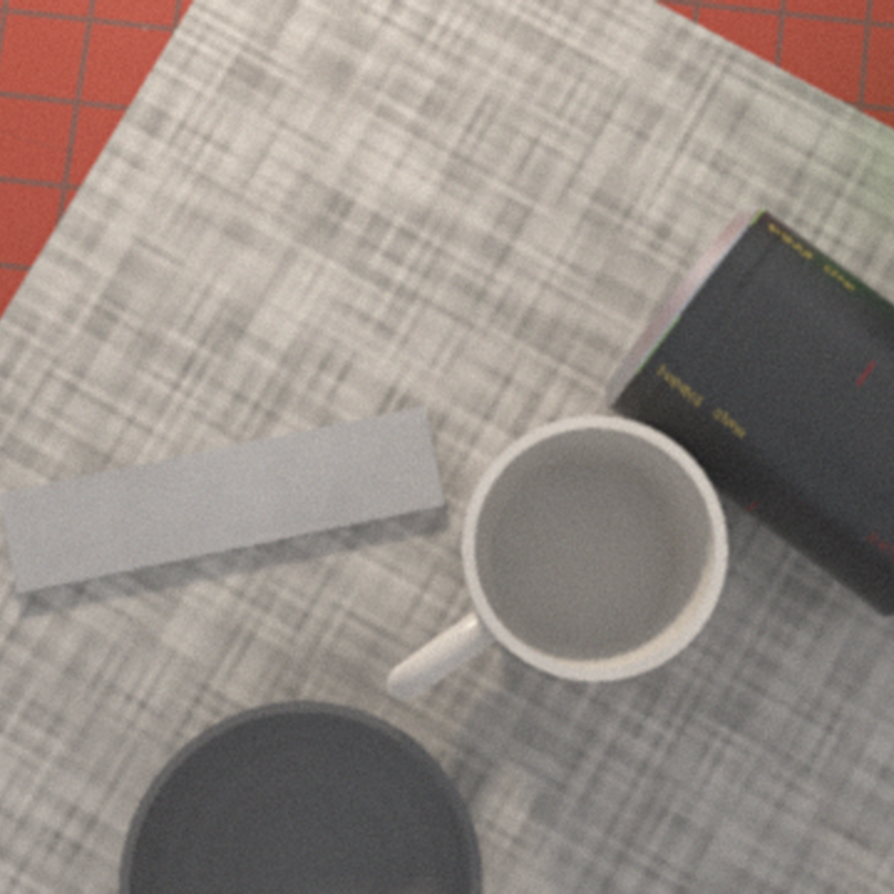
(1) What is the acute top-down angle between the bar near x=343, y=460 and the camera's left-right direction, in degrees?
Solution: 12
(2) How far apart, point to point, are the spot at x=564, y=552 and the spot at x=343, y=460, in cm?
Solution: 7.5
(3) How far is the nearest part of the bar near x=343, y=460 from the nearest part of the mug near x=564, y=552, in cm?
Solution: 1.4
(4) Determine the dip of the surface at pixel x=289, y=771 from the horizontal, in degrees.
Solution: 29
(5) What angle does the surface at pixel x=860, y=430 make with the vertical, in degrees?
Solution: 80
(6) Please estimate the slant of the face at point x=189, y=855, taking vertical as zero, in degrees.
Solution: 55
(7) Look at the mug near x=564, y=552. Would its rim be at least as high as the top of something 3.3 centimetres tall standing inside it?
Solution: Yes.
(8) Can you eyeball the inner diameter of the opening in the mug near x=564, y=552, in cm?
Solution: 6.6
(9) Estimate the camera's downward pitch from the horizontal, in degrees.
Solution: 83
